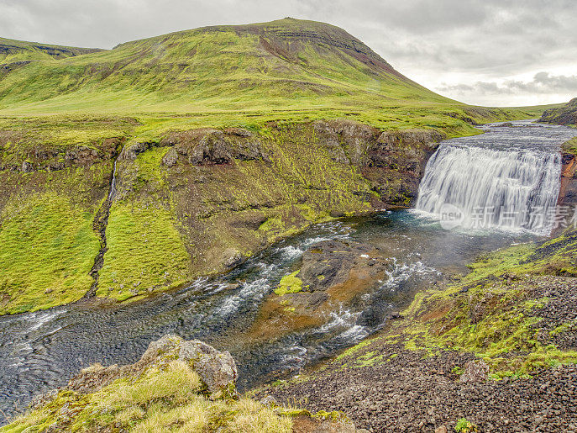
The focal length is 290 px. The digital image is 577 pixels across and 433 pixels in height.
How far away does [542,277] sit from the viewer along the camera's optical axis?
19.8 meters

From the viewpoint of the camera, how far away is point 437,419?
1096 centimetres

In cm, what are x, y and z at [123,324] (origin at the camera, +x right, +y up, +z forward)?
(-1604, -1041, 2789)

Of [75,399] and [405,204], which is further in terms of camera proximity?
[405,204]

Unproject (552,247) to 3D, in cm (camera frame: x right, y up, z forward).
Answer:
(2644, -310, 2863)

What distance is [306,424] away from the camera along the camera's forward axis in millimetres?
9875

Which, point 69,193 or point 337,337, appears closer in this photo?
point 337,337

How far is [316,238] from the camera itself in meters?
44.8

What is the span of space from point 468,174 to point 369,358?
44.9 meters

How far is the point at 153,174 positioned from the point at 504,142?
6810cm

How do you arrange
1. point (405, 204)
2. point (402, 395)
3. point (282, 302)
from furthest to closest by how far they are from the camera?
point (405, 204) → point (282, 302) → point (402, 395)

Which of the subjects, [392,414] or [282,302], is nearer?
[392,414]

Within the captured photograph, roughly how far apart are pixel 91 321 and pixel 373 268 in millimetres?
30049

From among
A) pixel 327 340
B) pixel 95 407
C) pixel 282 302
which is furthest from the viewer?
pixel 282 302

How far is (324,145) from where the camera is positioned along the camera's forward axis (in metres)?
66.8

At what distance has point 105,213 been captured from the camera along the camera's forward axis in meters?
45.0

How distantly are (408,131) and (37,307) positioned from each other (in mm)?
69688

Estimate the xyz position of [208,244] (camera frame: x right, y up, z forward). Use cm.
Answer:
(-1136, -393, 4093)

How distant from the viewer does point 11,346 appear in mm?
25337

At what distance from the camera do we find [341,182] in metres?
60.2

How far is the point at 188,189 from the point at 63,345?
28.1 meters

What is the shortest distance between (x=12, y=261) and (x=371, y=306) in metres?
42.4

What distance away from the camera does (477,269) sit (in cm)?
3080
